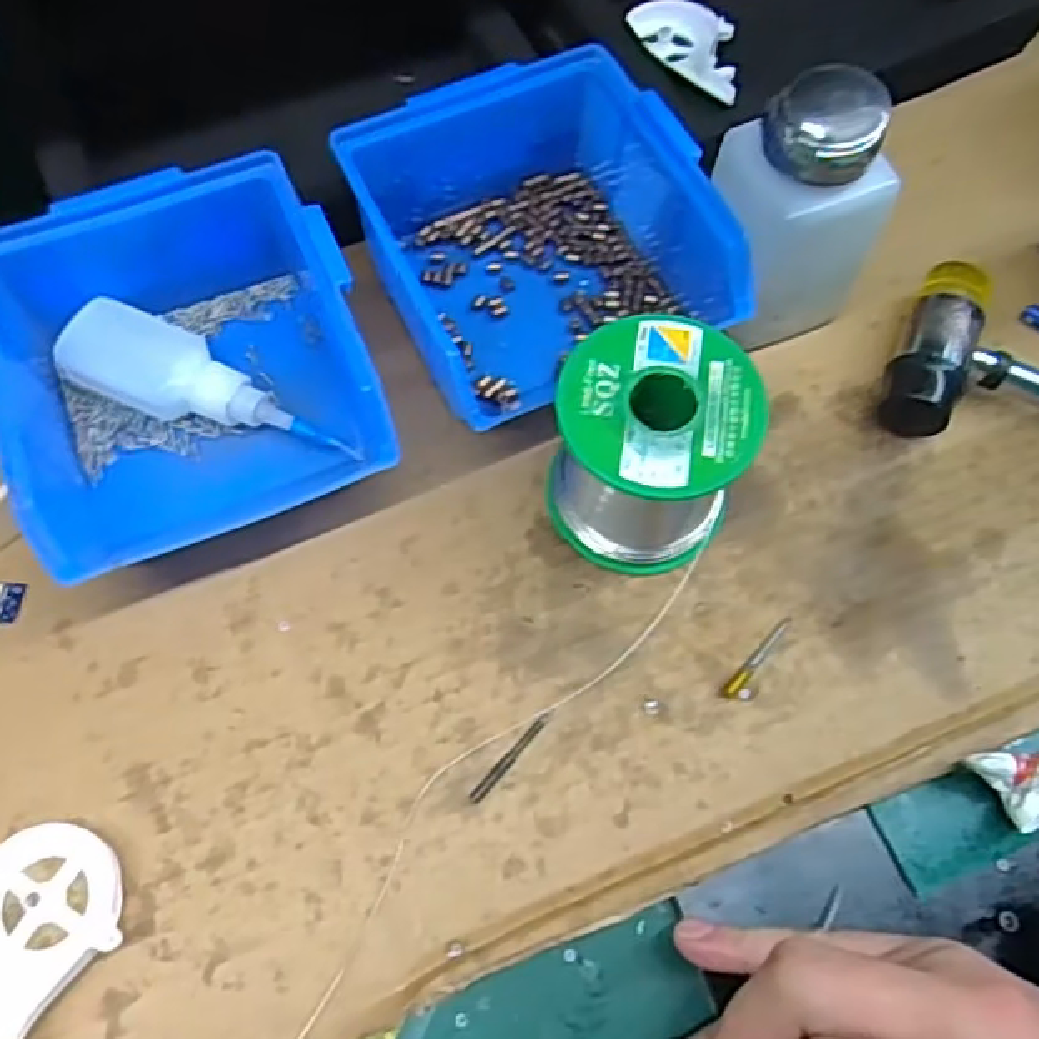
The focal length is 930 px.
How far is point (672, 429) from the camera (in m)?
0.304
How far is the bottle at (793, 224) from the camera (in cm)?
35.1
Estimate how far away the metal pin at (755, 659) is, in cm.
34.1
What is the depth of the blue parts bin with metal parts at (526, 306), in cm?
37.9
